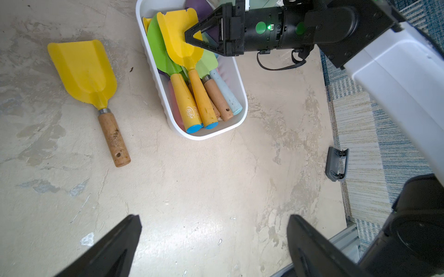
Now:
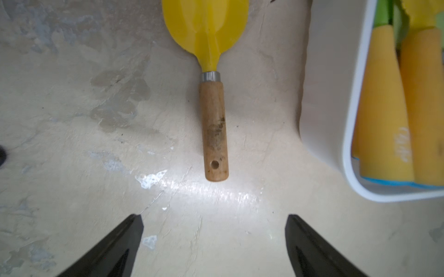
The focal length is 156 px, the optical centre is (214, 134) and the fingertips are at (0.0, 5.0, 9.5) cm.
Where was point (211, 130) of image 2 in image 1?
[110, 137]
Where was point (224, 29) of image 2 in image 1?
[106, 88]
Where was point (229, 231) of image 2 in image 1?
[151, 205]
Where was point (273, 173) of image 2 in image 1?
[167, 156]
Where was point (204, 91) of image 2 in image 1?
[101, 119]
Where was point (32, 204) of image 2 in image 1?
out of view
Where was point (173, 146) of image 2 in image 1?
[90, 160]
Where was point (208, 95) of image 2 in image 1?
[104, 120]
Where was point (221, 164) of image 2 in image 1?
[121, 153]
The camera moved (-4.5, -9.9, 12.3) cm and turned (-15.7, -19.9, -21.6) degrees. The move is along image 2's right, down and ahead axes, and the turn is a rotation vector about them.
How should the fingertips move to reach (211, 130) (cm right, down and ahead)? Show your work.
In image 1: (110, 137)
Lens distortion: small
With the camera's turn undone = (110, 137) rotated by (15.7, 19.9, 21.6) degrees = (184, 71)
Parallax in y = 71 - 130 = -59 px
Pixels from centre = 71 - 134 = -63 px
Depth = (focal length * move down - pixels from centre * move ahead) / parallax = (156 * (-9.9) - (-63) * 12.3) / (-59) = (-1544.4 - (-774.9)) / (-59) = -769.5 / (-59) = 13.0 cm
Right of the camera = (x - centre x) * depth / focal length = (211 - 214) * 13.0 / 156 = -0.2 cm
Down from the camera = (y - centre y) * depth / focal length = (130 - 134) * 13.0 / 156 = -0.3 cm
Offset = (right, down, depth) - fingertips = (-0.2, -0.3, 13.0) - (0.0, 5.0, 9.5) = (-0.2, -5.3, 3.5) cm
Between the fingers? no
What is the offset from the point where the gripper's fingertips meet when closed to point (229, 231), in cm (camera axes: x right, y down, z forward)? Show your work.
In image 1: (151, 205)
Lens distortion: small
With the camera's turn undone = (151, 205) rotated by (15.7, 19.9, 21.6) degrees = (199, 141)
Parallax in y = 141 - 231 = -90 px
Pixels from centre = 141 - 134 = 7 px
Depth = (focal length * move down - pixels from centre * move ahead) / parallax = (156 * (-9.9) - 7 * 12.3) / (-90) = (-1544.4 - 86.1) / (-90) = -1630.5 / (-90) = 18.1 cm
Right of the camera ~ 1.7 cm
Down from the camera ~ 10.7 cm
Offset = (right, down, depth) - fingertips = (1.7, 10.7, 18.1) - (0.0, 5.0, 9.5) = (1.7, 5.7, 8.6) cm
Between the fingers? no
